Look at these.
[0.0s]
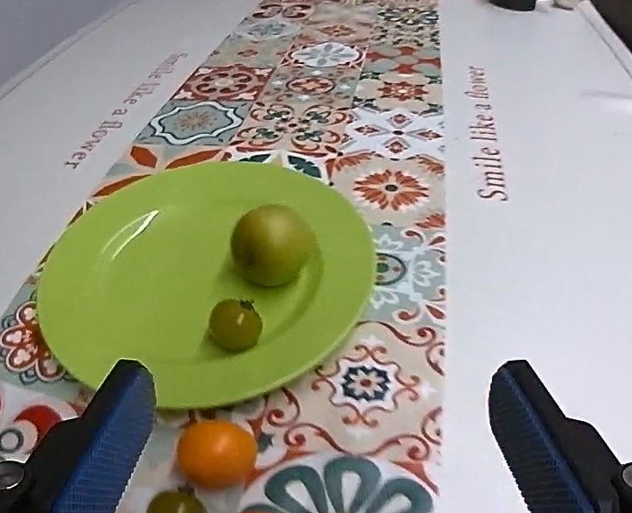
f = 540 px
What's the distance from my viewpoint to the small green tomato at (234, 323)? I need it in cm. 29.1
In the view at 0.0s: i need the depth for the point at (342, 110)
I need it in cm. 52.6
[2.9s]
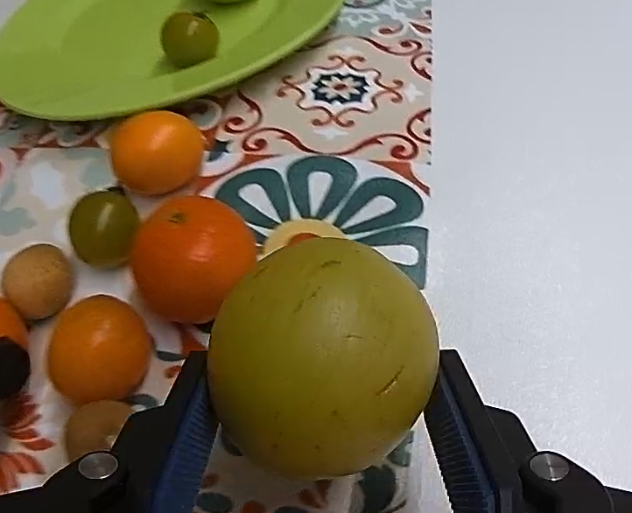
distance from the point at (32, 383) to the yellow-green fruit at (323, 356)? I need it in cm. 13.1
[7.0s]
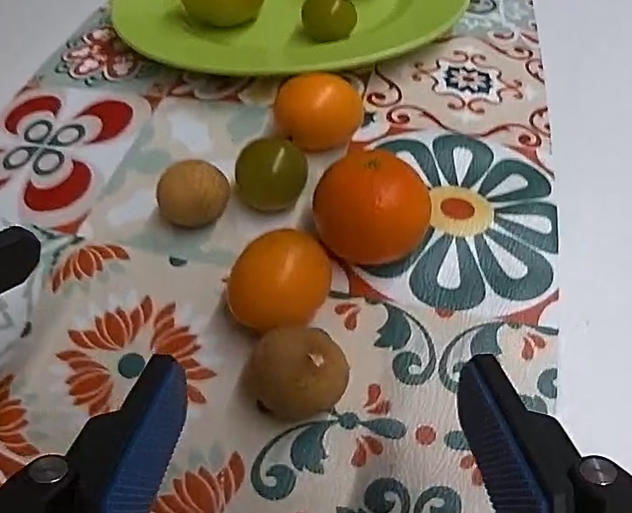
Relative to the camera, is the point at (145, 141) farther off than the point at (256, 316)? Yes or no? yes
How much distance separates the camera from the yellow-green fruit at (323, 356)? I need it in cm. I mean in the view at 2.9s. 9.3
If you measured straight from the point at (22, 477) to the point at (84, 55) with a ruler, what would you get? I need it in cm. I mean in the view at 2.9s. 23.1
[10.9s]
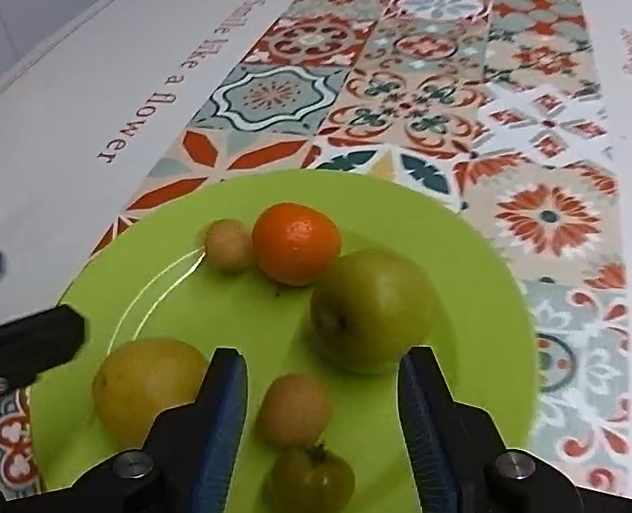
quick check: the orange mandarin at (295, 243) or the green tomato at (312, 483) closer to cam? green tomato
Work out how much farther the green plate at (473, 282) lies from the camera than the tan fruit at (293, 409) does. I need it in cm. 4.1
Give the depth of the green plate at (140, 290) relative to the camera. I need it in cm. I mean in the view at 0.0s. 34.4
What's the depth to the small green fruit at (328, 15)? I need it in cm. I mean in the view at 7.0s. 25.9
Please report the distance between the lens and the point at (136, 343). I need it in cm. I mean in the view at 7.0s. 18.2
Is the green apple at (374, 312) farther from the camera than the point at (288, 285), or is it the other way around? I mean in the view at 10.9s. point at (288, 285)
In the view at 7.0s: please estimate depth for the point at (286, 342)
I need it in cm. 15.4
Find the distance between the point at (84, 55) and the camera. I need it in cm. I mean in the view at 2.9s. 27.7
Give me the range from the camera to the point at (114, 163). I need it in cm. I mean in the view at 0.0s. 47.0
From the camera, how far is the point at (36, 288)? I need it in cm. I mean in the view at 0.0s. 35.3
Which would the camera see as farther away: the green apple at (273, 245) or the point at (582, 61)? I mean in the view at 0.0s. point at (582, 61)
